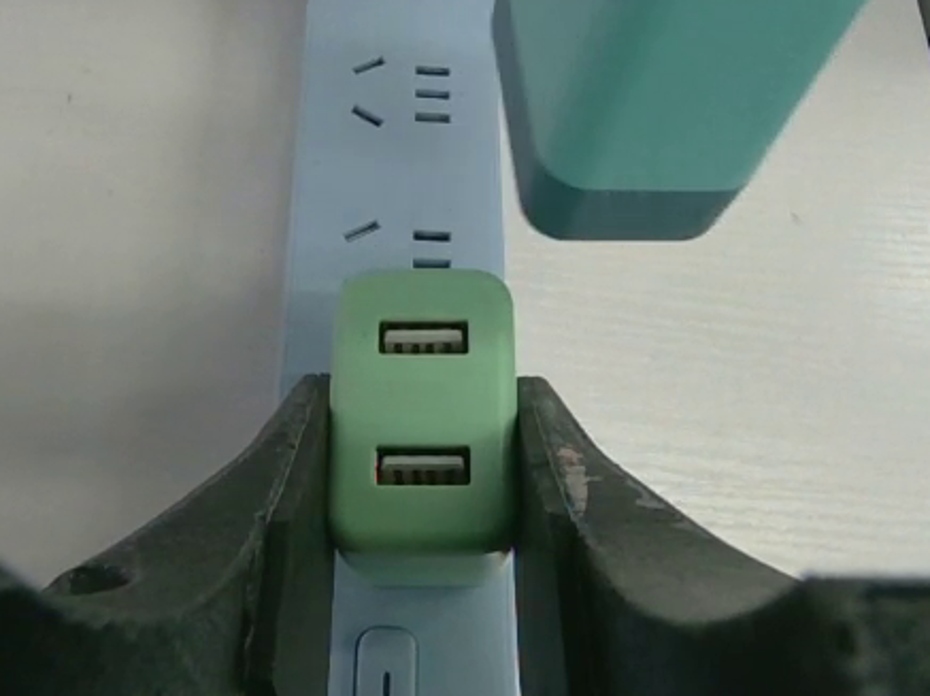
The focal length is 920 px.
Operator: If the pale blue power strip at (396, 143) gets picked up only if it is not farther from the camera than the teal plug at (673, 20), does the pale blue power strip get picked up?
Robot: no
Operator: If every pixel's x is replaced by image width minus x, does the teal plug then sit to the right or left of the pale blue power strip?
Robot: left
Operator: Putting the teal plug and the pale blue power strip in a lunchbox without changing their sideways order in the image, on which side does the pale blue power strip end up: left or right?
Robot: left
